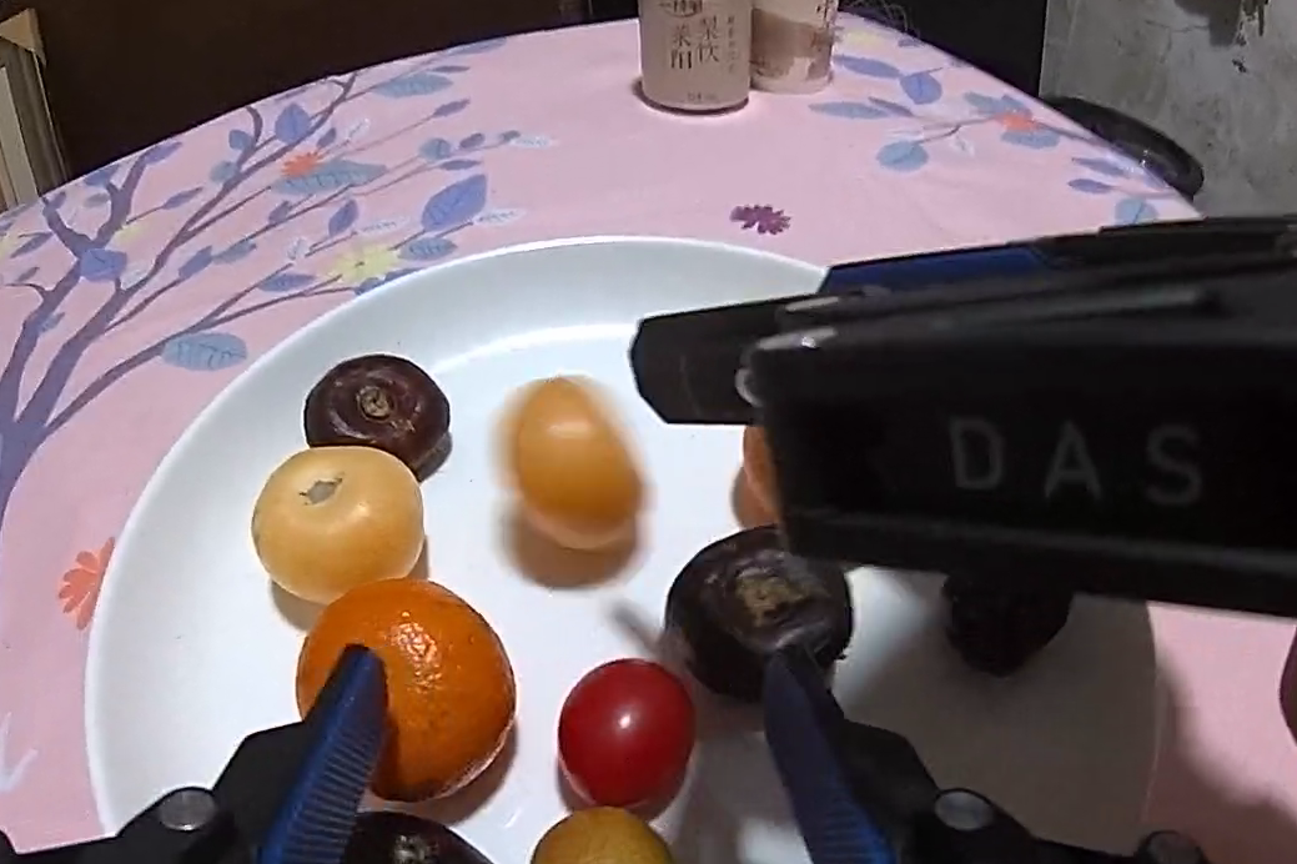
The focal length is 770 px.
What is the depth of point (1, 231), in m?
0.398
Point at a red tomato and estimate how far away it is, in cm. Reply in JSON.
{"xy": [629, 716], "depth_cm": 14.1}
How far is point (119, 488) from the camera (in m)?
0.234
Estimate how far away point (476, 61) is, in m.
0.471
